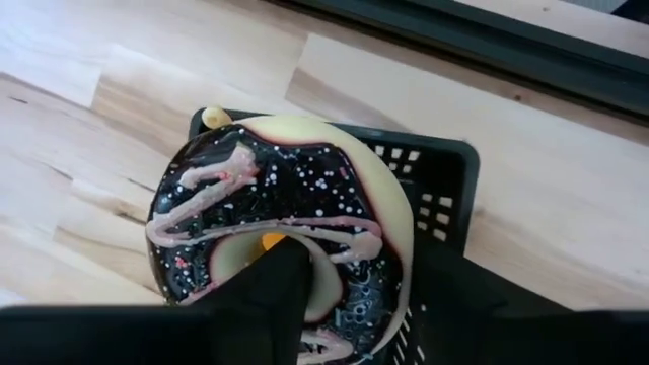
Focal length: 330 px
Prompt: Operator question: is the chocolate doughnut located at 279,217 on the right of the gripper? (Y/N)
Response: N.

